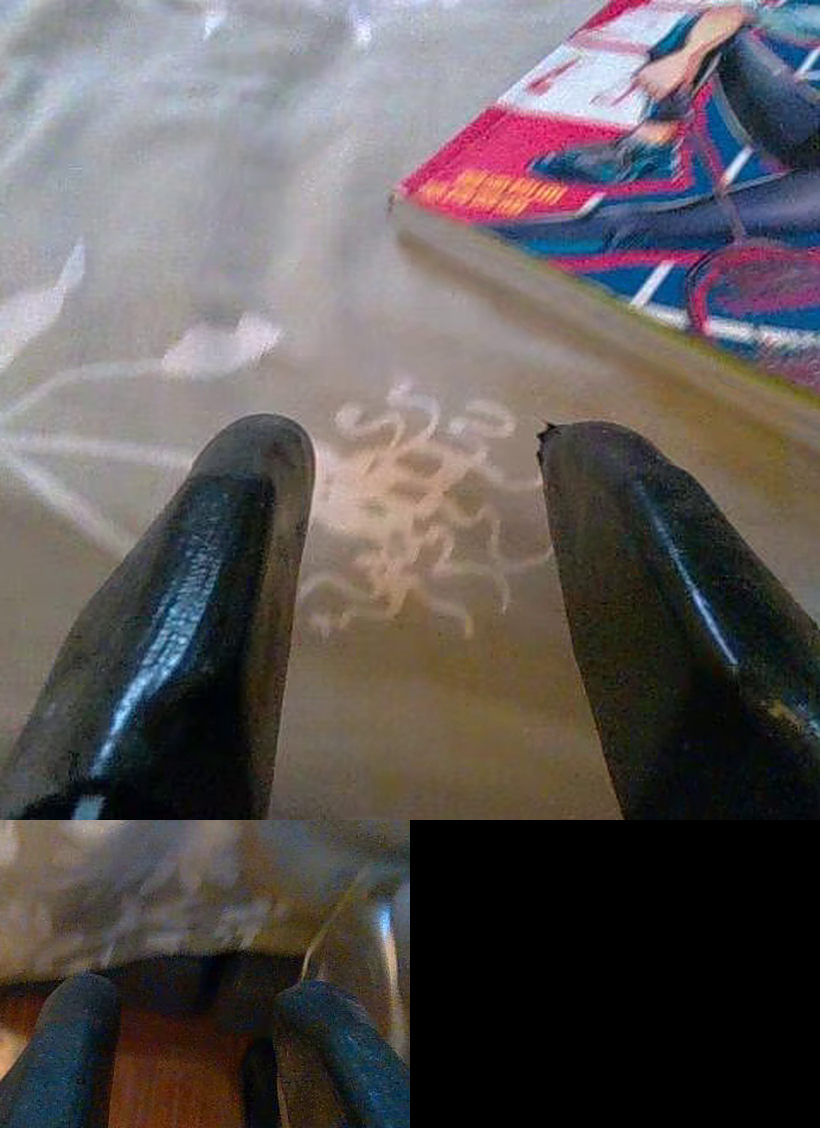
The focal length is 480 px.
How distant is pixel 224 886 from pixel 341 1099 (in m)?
0.143

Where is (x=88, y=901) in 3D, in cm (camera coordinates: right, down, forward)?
(-5.2, -3.2, 20.7)

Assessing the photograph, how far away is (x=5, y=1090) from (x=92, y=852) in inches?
4.85

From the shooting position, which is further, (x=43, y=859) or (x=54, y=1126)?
(x=43, y=859)

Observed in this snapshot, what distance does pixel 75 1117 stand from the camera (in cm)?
5.9

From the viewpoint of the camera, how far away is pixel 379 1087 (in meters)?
0.066

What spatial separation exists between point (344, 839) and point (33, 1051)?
129 mm

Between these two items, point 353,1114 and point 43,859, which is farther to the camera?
point 43,859

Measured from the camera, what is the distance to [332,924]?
219 millimetres

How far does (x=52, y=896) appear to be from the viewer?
198 millimetres

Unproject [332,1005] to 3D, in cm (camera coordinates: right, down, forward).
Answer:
(2.2, 0.6, 8.6)

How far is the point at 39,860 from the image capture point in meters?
0.171

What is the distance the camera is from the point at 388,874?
177 mm

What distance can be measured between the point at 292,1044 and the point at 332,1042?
0.057 feet

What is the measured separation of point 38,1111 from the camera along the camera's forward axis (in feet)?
0.191

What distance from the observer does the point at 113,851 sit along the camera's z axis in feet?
0.553

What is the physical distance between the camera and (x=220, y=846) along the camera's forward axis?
0.566ft

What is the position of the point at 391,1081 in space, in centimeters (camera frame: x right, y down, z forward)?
(2.5, 1.5, 6.7)

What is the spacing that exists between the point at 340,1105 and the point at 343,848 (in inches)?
4.64
